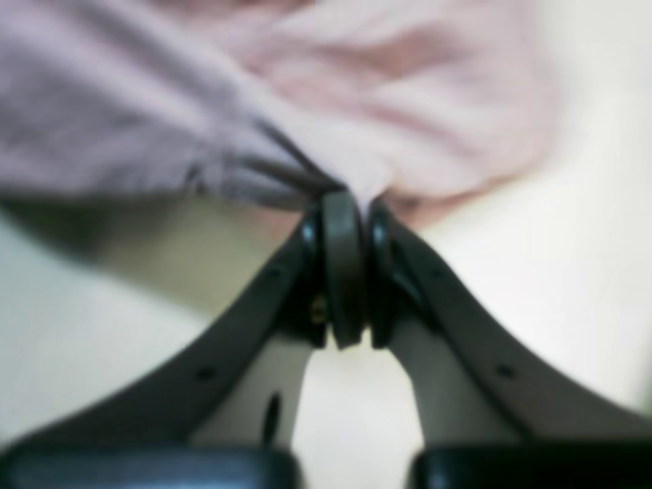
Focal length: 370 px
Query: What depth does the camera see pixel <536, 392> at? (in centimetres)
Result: approx. 5.1cm
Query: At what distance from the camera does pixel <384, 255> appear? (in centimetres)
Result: approx. 9.4cm
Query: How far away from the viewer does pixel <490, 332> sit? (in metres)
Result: approx. 0.064m
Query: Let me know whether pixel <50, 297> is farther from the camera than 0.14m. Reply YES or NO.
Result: YES
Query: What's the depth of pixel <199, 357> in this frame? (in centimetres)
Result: approx. 6.3cm
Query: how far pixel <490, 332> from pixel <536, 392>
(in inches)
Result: approx. 0.6in
